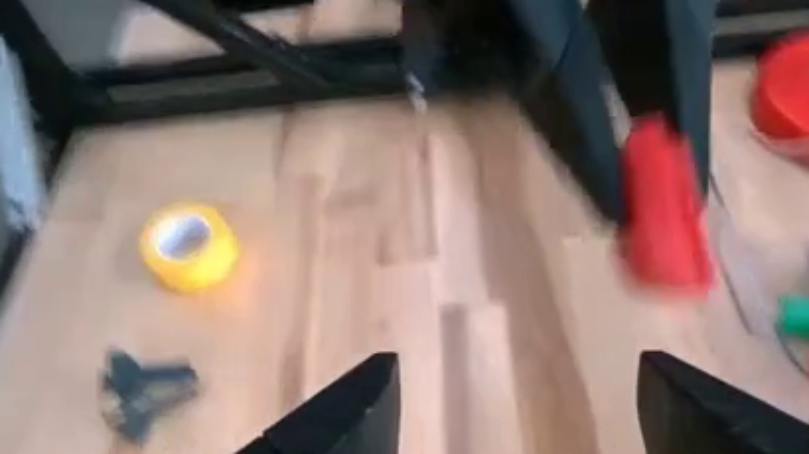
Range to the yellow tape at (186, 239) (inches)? It's 18.5 in away.
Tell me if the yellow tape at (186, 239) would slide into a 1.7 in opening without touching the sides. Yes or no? No
